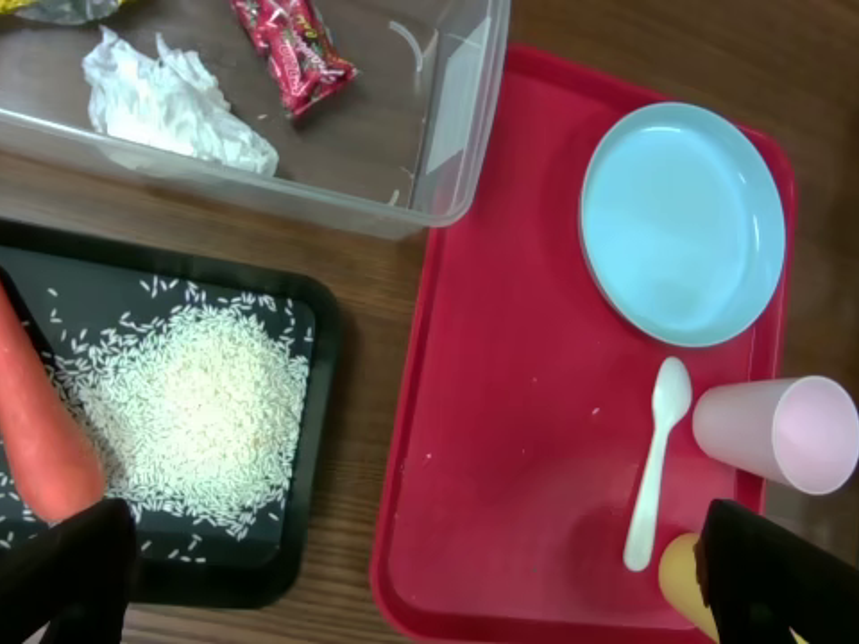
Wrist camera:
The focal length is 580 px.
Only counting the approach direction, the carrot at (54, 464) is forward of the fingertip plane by 6.3 in.
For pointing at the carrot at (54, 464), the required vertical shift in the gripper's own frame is down.
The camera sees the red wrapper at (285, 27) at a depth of 13.8 in.
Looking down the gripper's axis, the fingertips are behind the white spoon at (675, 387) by 11.8 in.
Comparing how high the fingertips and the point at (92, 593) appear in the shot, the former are higher.
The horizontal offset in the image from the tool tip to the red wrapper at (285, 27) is 3.3 in left.
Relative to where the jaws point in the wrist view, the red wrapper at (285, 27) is 3.1 in up.
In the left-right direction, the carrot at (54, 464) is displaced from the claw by 7.4 in left.
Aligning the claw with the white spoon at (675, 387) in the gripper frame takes 7.5 in right and 6.4 in down.
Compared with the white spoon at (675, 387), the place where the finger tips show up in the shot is lower.
